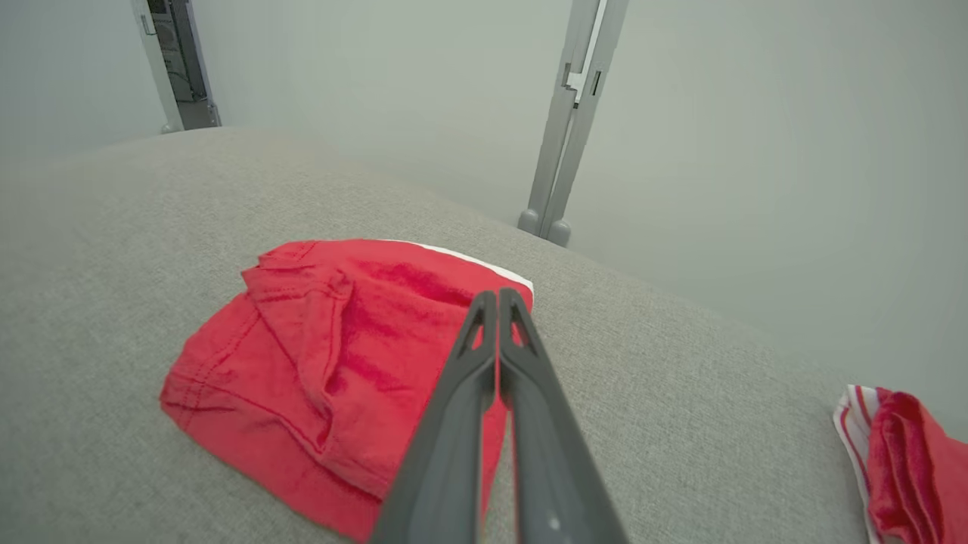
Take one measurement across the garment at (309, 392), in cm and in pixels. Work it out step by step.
Real size ≈ 15.1 cm
Endpoints: (250, 476), (416, 244)
Size in pixels = √((416 − 250)² + (476 − 244)²) = 285 px
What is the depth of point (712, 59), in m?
0.496
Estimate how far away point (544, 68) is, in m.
0.609
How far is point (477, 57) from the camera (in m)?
0.652
